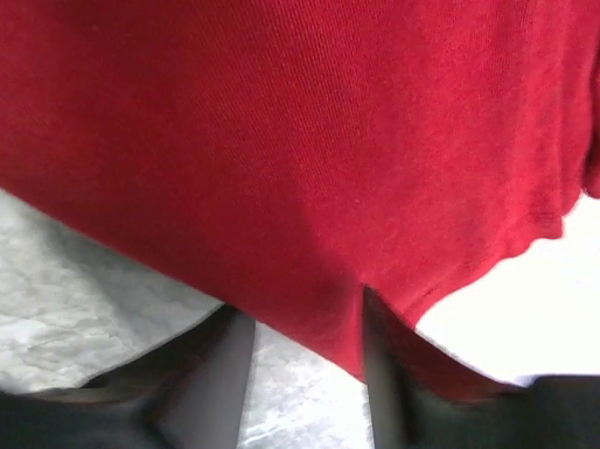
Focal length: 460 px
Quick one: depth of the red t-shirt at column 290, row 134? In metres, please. roughly 0.106m
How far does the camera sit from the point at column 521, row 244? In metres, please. roughly 0.210m
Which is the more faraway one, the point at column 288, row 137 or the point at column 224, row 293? the point at column 224, row 293
